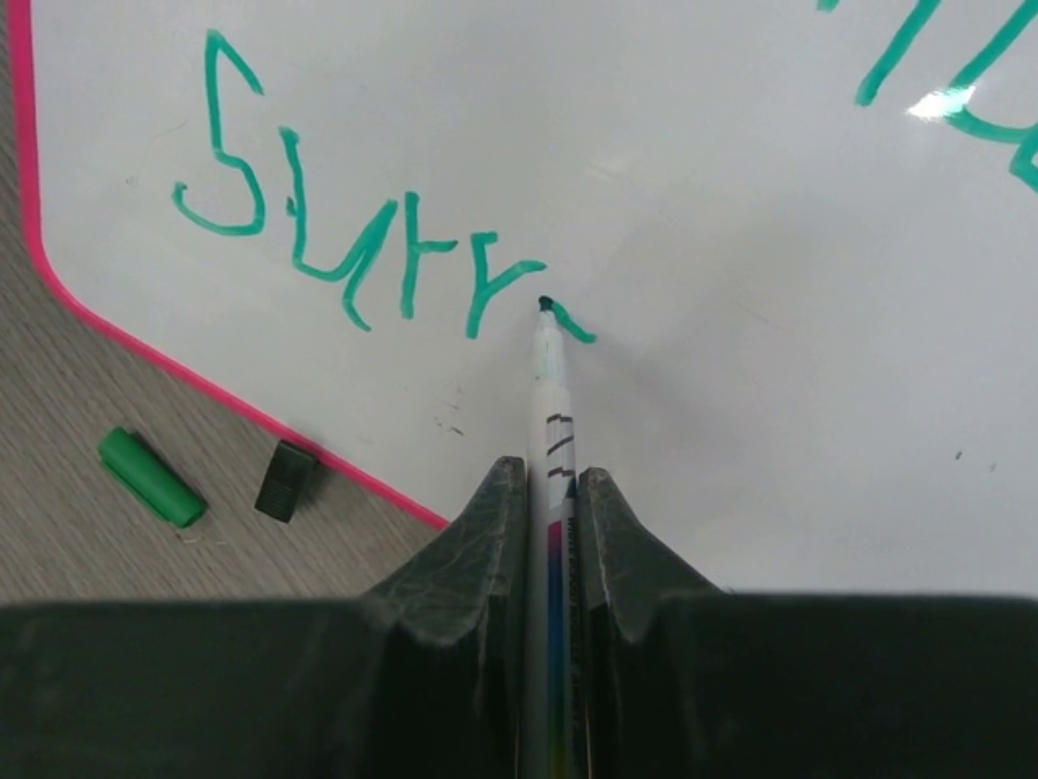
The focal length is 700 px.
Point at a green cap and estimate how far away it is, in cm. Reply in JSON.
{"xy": [130, 461], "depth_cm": 24.7}
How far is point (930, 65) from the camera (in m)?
0.131
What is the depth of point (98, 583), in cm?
24.9
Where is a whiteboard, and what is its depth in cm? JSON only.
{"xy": [884, 218], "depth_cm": 14.7}
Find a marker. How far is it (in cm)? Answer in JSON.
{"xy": [555, 406], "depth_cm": 15.1}
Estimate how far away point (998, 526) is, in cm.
18.2
